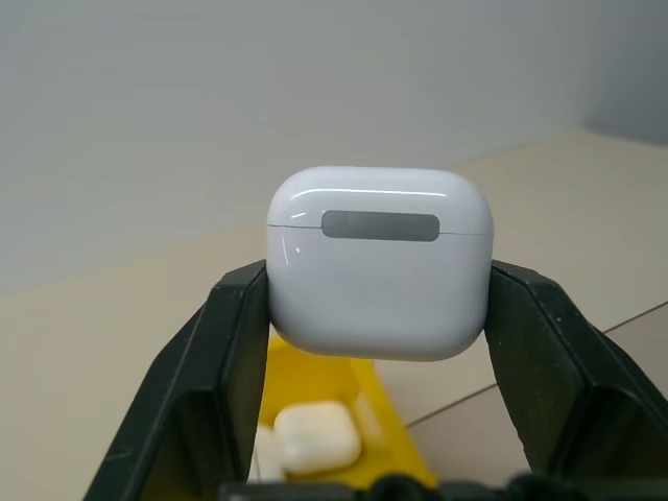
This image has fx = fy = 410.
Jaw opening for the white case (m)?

approx. 0.05 m

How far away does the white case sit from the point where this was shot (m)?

approx. 0.09 m

